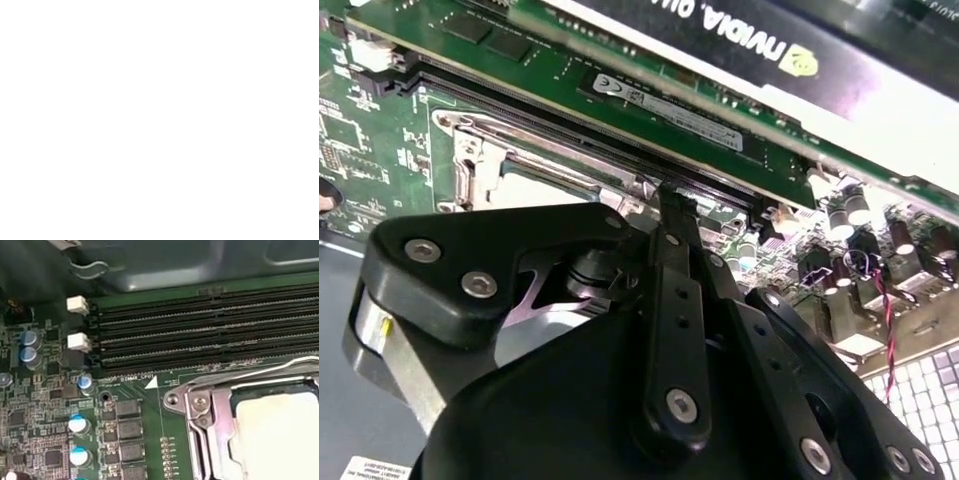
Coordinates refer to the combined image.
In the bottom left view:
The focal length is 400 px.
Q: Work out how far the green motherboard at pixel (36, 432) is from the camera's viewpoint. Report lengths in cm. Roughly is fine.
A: 19 cm
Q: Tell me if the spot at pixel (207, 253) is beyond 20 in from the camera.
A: no
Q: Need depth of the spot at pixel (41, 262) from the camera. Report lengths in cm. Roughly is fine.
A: 19 cm
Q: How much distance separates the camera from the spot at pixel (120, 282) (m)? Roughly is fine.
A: 0.21 m
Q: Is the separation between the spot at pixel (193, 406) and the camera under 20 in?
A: yes
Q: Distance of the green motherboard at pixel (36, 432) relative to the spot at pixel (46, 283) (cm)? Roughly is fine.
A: 7 cm
